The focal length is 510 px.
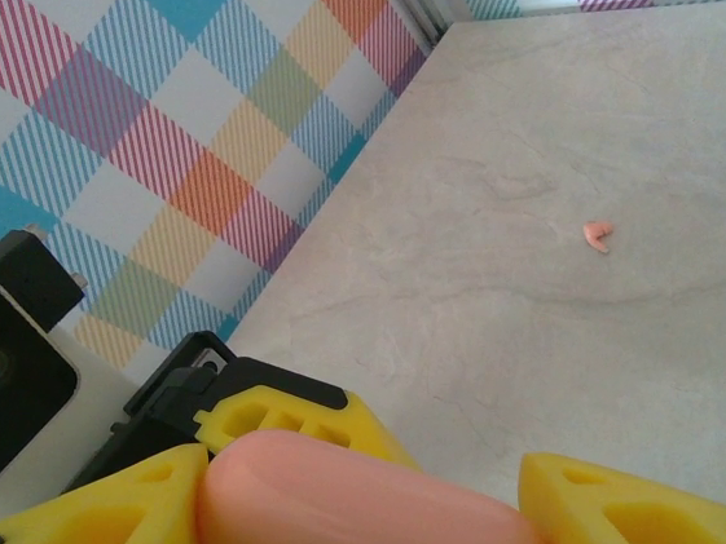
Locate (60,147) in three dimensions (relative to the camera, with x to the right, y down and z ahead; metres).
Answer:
(-0.340, -0.140, 0.573)

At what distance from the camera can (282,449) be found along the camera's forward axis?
7.9cm

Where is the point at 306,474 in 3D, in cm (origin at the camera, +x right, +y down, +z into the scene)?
(-0.8, 3.0, 7.4)

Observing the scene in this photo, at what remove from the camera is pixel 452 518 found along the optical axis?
7.0cm

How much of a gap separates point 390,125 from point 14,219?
1.583 ft

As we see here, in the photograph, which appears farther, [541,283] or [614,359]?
[541,283]

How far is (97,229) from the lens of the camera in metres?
0.62

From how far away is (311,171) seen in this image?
77.8cm

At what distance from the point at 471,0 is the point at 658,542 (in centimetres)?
78.9

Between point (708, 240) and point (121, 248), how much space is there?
2.056 ft

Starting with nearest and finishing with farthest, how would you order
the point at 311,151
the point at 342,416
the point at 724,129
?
the point at 342,416
the point at 724,129
the point at 311,151

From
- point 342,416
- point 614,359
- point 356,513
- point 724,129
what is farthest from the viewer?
point 724,129

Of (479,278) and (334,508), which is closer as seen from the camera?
(334,508)

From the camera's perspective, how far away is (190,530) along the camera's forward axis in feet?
0.24

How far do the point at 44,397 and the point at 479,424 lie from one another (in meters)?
0.37

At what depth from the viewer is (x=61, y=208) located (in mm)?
590

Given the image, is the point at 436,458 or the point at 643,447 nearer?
the point at 643,447

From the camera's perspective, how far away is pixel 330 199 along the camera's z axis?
28.77 inches

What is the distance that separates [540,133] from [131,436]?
20.73 inches

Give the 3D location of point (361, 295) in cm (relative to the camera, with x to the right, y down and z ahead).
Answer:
(-0.1, 2.7, 59.3)

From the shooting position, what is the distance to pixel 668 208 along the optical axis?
1.387ft

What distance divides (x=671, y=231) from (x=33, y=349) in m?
0.45

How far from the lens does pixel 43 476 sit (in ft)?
0.42
